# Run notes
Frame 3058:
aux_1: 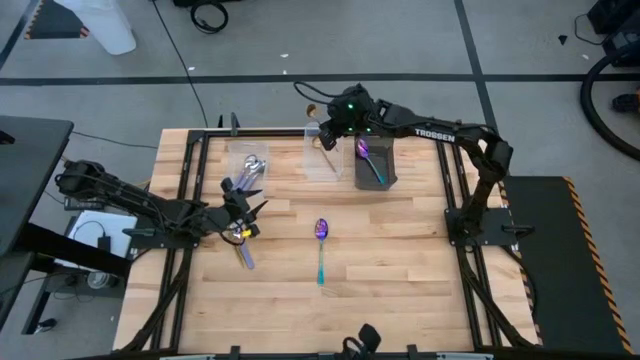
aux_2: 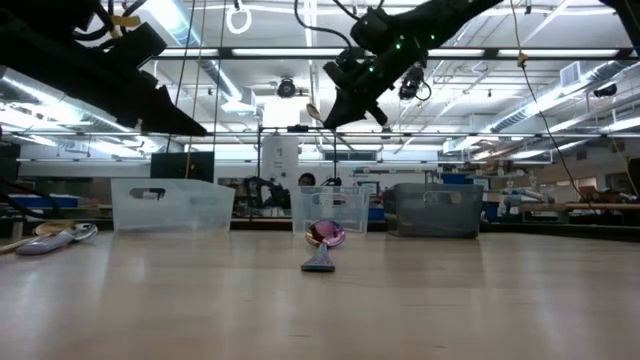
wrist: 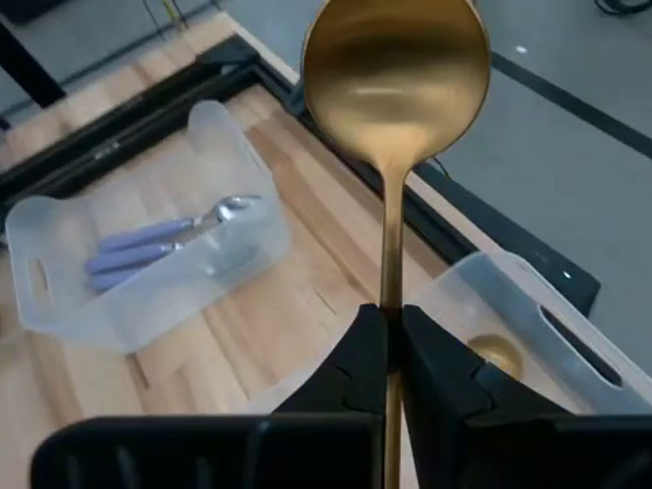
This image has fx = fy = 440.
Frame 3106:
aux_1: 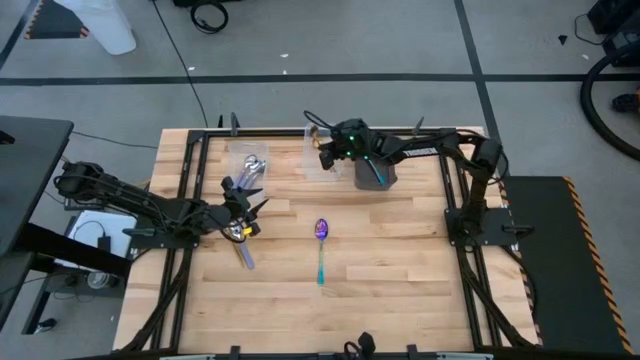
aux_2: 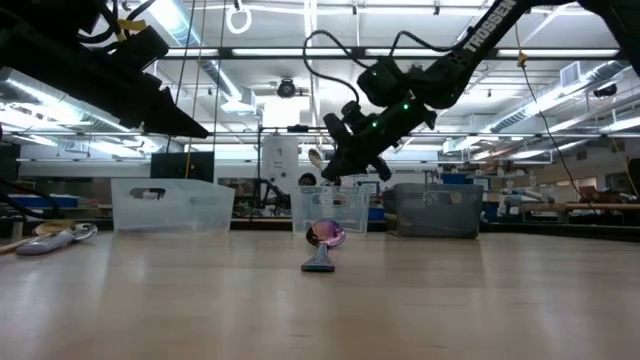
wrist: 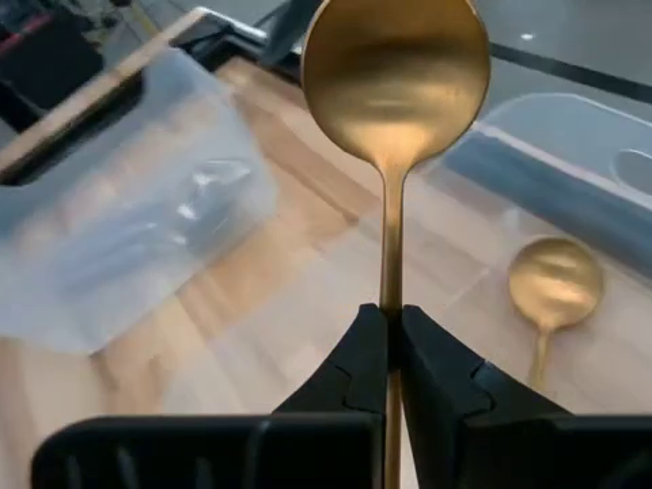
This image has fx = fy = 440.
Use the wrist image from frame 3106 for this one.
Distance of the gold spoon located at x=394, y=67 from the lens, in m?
0.101 m
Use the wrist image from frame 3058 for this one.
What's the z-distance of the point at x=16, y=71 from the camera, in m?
1.061 m
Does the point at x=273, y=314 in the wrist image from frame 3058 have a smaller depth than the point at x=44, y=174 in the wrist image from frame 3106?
Yes
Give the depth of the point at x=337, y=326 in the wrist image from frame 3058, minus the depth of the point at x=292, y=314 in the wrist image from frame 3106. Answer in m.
0.080 m
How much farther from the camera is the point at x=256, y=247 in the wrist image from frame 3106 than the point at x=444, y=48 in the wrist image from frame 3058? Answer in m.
0.197 m
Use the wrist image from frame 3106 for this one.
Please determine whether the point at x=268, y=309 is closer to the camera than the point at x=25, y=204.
Yes
